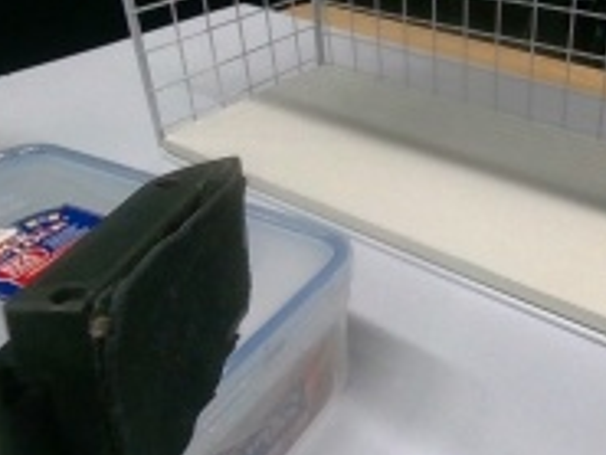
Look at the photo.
Which one's nearer, point (266,63) or point (306,256)? Answer in a sentence.
Out of point (266,63) and point (306,256), closest to the camera is point (306,256).
As seen in the photo, which lies farther from the camera: point (283,378) or the box at (8,250)? Answer in a sentence.
Looking at point (283,378) and the box at (8,250), the one further back is the box at (8,250).
does point (342,34) sit further than 500 mm away from the lens
yes
So how far is point (283,378) from the box at (8,250)? Answer in a sentence.
A string stretched from point (283,378) to the box at (8,250) would measure 115 mm.
